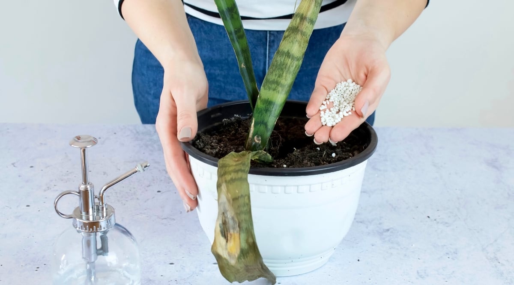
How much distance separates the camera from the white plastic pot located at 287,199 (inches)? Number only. 35.6
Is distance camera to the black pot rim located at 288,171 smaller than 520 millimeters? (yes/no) No.
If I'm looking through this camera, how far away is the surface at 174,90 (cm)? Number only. 100.4
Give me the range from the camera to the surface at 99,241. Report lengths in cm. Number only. 94.7
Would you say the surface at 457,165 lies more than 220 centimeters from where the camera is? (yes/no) No.
